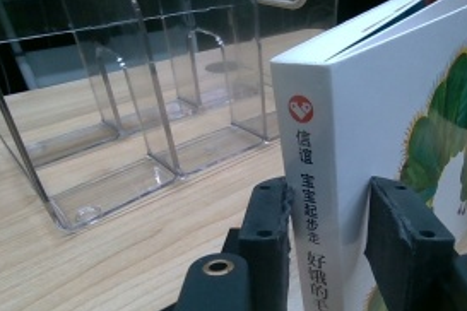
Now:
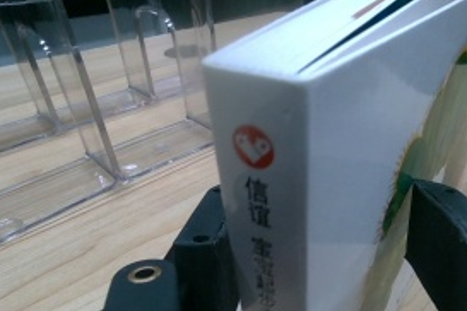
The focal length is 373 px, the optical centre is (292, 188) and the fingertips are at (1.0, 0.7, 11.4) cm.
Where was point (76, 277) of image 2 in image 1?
[149, 253]
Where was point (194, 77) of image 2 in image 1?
[235, 89]
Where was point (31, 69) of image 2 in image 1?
[103, 81]
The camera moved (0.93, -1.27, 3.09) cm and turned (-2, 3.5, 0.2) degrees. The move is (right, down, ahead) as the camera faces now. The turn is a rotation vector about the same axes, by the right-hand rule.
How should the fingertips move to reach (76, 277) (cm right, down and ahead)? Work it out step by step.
Same point in image 1: (149, 253)
Lens distortion: small
Without the rotation = (149, 253) rotated by (2, -3.5, -0.2) degrees = (123, 242)
Disparity in x = 123 - 76 = 47 px
Pixels from centre = 123 - 292 = -169 px
Depth = (focal length × move right - pixels from centre × move ahead) / disparity = (373 × 0.93 - (-169) × 3.09) / 47 = (346.89 - (-522.21)) / 47 = 869.1 / 47 = 18.5 cm
Right of the camera ≈ -10.9 cm
Down from the camera ≈ 4.5 cm
From the fingertips = (right, down, depth) - fingertips = (-10.9, 4.5, 18.5) - (1.0, 0.7, 11.4) = (-11.9, 3.8, 7.1) cm
Between the fingers? no
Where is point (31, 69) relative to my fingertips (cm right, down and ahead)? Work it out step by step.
Same point in image 1: (103, 81)
Lens distortion: small
Without the rotation = (103, 81) rotated by (2, -3.5, -0.2) degrees = (71, 64)
Disparity in x = 71 - 31 = 40 px
Pixels from centre = 71 - 292 = -221 px
Depth = (focal length × move right - pixels from centre × move ahead) / disparity = (373 × 0.93 - (-221) × 3.09) / 40 = (346.89 - (-682.89)) / 40 = 1029.78 / 40 = 25.7 cm
Right of the camera ≈ -18.2 cm
Down from the camera ≈ -8.4 cm
From the fingertips = (right, down, depth) - fingertips = (-18.2, -8.4, 25.7) - (1.0, 0.7, 11.4) = (-19.2, -9.1, 14.3) cm
Between the fingers? no
